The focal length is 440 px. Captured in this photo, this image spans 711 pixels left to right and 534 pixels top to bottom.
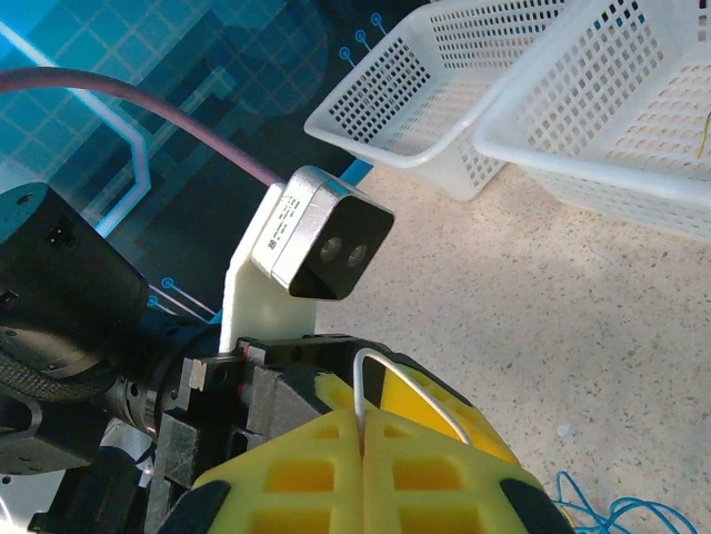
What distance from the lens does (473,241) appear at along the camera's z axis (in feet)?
1.47

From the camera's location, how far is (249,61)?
610 mm

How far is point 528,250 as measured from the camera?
0.40m

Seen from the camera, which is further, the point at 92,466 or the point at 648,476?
the point at 92,466

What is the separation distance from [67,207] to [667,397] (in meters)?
0.34

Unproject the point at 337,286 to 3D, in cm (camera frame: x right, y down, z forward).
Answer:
(-0.8, 0.6, 16.9)

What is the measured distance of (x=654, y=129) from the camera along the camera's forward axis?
15.20 inches

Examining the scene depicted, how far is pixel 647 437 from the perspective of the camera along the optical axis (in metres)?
0.26

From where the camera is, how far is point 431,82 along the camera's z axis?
695mm

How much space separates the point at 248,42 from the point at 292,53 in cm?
6.5

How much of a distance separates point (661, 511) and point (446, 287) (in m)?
0.24

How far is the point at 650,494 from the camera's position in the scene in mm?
248

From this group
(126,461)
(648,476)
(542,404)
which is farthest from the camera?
(126,461)

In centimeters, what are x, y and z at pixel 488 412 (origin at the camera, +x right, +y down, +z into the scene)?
(10.1, 10.8, 33.4)

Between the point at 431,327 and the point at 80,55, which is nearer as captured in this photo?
the point at 431,327

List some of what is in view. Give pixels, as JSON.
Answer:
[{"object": "white cable", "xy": [418, 389]}]

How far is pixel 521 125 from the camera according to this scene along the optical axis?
38.4 centimetres

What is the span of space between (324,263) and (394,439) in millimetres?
87
